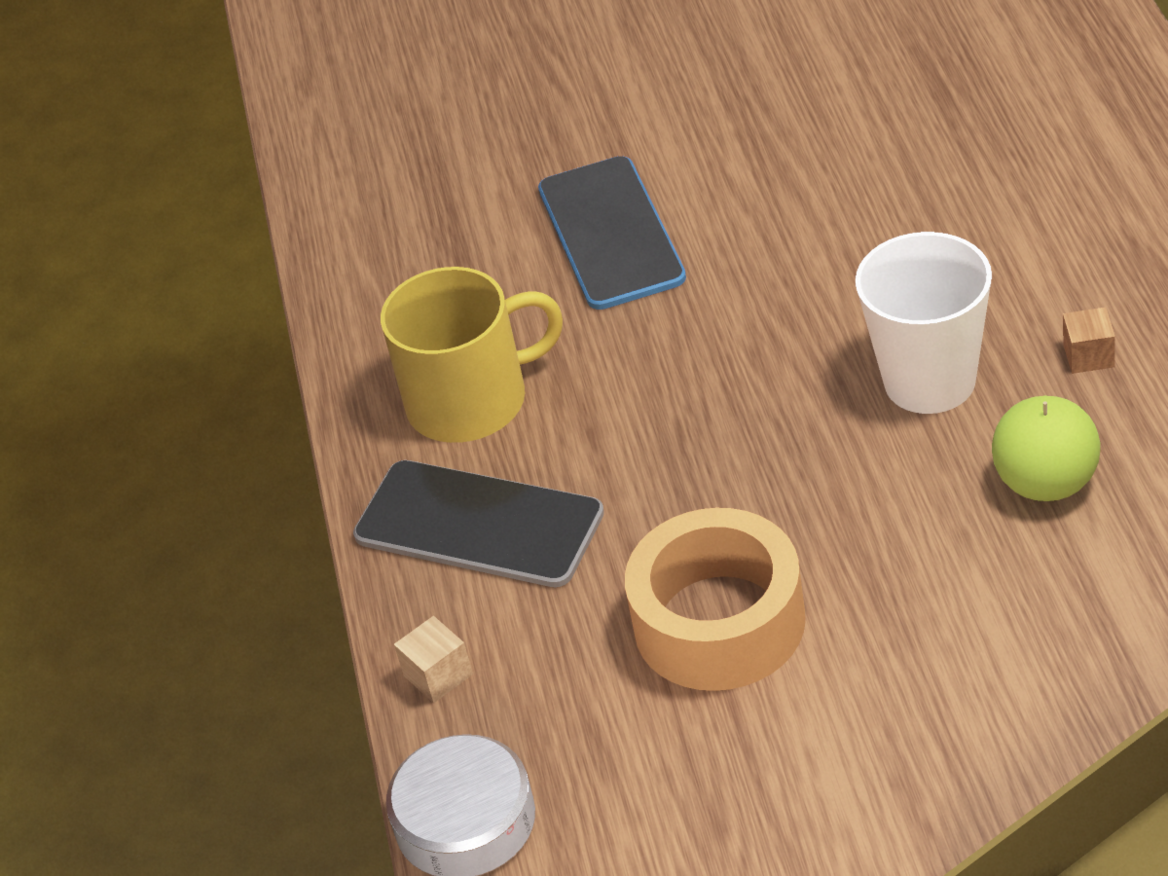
**I'd like the real length of the cup at pixel [926, 291], please. Answer in meters. Return JSON.**
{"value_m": 0.12}

**Find the real distance, not the image one, between the block at pixel [1088, 340] and the cube at pixel [433, 659]. Answer in meters. Return JSON.**
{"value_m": 0.49}

**At what distance from the camera does the block at pixel [1088, 340] appear in meters? Return JSON.**
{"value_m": 1.67}

